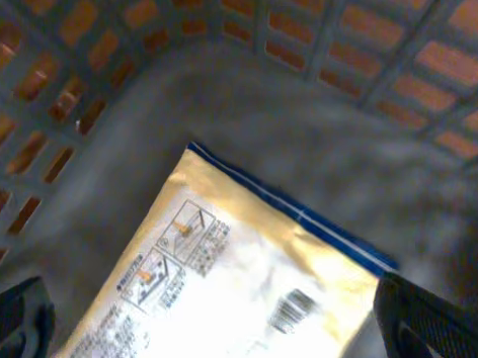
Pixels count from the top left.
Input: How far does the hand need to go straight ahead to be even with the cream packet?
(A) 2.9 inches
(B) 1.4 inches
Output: (A) 2.9 inches
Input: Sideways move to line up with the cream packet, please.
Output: 0.5 inches right.
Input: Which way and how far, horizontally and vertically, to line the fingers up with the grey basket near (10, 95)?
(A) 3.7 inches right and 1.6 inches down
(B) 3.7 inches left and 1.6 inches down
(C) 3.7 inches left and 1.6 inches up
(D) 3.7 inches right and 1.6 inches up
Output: (C) 3.7 inches left and 1.6 inches up
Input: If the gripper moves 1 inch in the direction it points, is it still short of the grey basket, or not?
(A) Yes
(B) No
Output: (A) Yes
